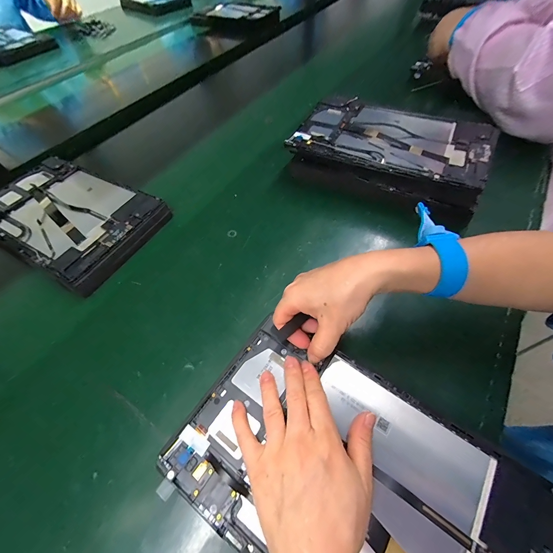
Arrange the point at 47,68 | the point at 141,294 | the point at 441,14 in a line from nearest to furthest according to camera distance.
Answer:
the point at 141,294 < the point at 441,14 < the point at 47,68

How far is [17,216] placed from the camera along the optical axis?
370mm

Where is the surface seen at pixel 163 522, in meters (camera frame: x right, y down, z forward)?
(-0.083, 0.180, 0.201)

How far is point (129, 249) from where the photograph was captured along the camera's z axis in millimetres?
339

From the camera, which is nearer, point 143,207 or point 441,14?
point 143,207

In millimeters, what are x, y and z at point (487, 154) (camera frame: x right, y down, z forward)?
(250, -144, 325)

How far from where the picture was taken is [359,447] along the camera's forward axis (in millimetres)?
187

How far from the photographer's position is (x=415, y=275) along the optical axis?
19.4 centimetres

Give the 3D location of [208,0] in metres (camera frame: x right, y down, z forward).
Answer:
(-0.278, -1.134, 1.129)

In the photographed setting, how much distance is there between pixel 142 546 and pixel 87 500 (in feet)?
0.179

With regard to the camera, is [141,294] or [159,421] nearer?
[159,421]

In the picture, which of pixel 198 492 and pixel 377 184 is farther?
pixel 377 184

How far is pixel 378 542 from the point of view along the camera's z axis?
173 millimetres

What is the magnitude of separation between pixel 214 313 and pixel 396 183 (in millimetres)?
268

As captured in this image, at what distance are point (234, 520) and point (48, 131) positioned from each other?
4.693 feet

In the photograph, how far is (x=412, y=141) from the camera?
1.178 feet

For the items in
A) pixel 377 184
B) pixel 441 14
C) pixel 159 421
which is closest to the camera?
pixel 159 421

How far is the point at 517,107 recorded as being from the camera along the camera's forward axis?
0.367 metres

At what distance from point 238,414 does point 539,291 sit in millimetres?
237

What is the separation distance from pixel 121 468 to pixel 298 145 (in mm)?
392

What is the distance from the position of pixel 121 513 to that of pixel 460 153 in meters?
0.490

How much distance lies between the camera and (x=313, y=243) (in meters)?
0.339

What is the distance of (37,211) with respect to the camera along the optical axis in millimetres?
372
